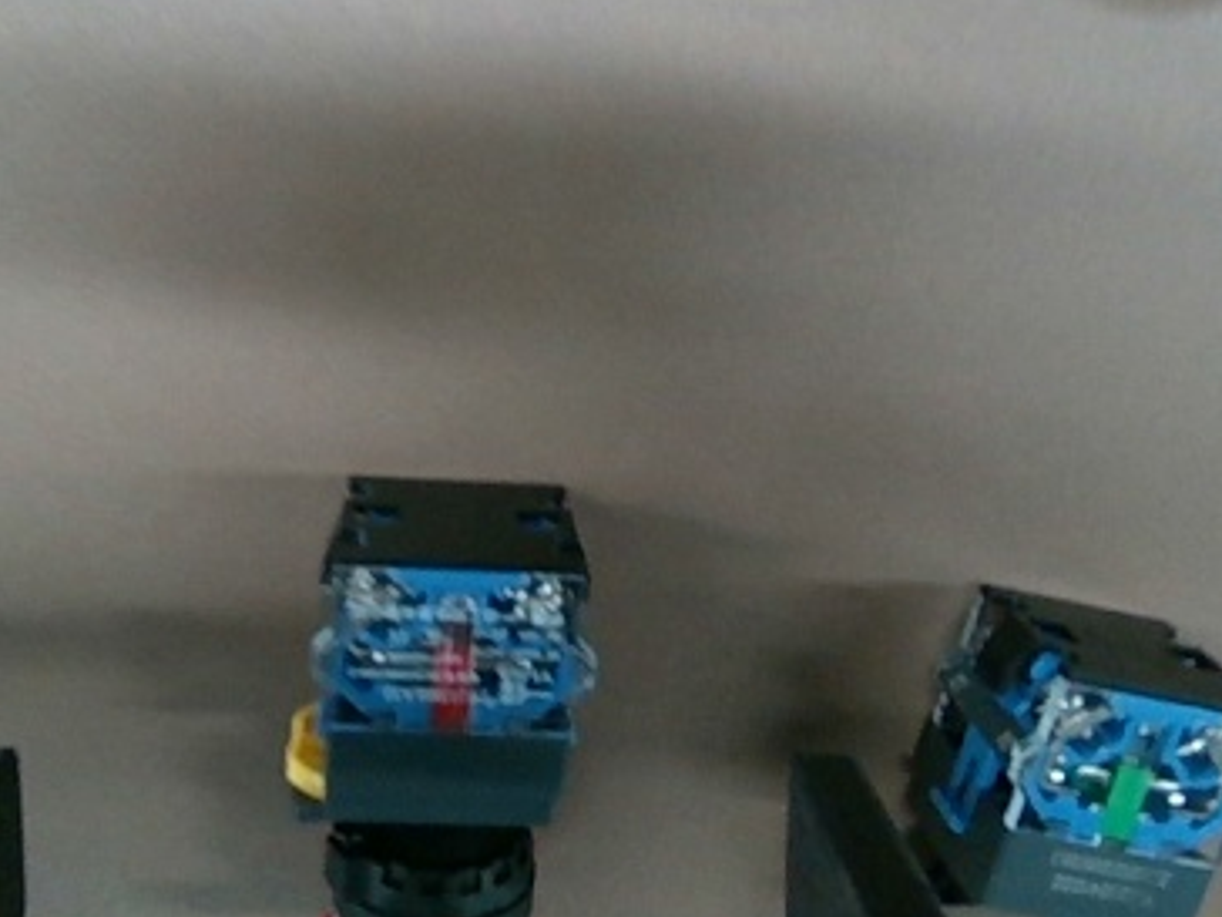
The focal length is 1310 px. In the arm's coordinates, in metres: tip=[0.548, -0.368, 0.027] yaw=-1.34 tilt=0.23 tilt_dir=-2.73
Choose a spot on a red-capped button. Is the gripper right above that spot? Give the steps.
Red-capped button: pixel (441, 747)
Where the gripper would land: (409, 735)
Gap right in the picture ~ 0.004 m
Gap up in the picture ~ -0.003 m
Picture right, in the arm's axes = (cos(yaw), sin(yaw)) = (cos(-1.34), sin(-1.34)) = (0.229, -0.973)
Picture up, in the arm's axes = (-sin(yaw), cos(yaw)) = (0.973, 0.229)
Move = gap right * picture right + gap up * picture up = 0.004 * (0.229, -0.973) + (-0.003) * (0.973, 0.229) = (-0.002, -0.005) m
Target = tip + move = (0.548, -0.368) + (-0.002, -0.005) = (0.546, -0.373) m
Distance to move = sqrt((-0.002)**2 + (-0.005)**2) = 0.005 m
Lined up (within 0.02 m)? 0.005 < 0.02, so yes
